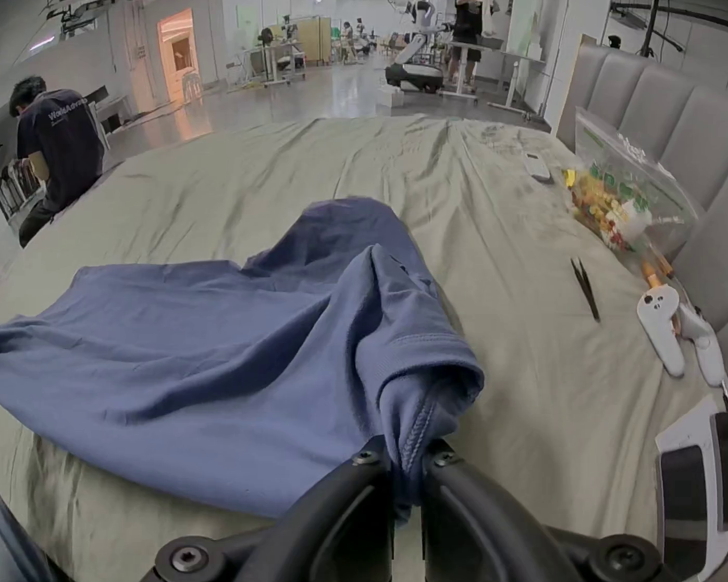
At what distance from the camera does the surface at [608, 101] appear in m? Around 0.450 m.
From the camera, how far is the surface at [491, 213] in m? It's about 0.436 m away.
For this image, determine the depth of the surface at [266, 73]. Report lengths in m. Its depth is about 4.788 m.
